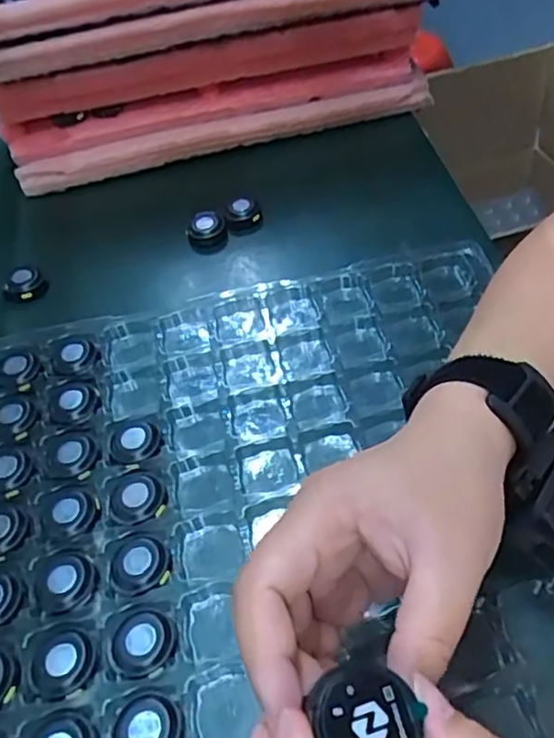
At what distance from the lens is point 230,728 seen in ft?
0.933

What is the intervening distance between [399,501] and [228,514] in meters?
0.147

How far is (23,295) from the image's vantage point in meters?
0.468

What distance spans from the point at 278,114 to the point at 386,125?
0.101 m

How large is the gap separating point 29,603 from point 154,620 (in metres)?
0.065

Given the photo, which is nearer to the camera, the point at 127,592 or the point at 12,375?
the point at 127,592

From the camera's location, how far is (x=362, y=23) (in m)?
0.511

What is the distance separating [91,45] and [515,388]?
0.435 meters

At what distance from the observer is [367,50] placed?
21.05 inches

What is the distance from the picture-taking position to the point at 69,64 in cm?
50.7

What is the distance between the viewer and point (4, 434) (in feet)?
1.283

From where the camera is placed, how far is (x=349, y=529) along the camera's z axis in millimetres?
208

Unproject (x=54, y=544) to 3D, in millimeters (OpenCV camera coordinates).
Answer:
(-115, 91, 343)

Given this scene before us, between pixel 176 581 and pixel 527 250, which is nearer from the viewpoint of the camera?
pixel 176 581

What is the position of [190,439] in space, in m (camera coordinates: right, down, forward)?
(-0.052, 0.043, 0.395)

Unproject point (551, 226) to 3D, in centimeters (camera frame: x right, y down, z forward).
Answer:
(17.0, -8.8, 37.0)

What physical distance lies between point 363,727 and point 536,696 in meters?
0.149

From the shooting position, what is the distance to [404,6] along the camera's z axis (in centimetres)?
50.3

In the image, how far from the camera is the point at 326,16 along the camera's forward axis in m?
0.501

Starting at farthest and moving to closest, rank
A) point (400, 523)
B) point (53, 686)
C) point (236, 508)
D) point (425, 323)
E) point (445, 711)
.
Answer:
point (425, 323)
point (236, 508)
point (53, 686)
point (400, 523)
point (445, 711)

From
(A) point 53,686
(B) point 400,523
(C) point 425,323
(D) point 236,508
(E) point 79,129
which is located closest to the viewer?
(B) point 400,523

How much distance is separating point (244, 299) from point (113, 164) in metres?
0.213

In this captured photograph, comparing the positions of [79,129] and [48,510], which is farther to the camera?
[79,129]
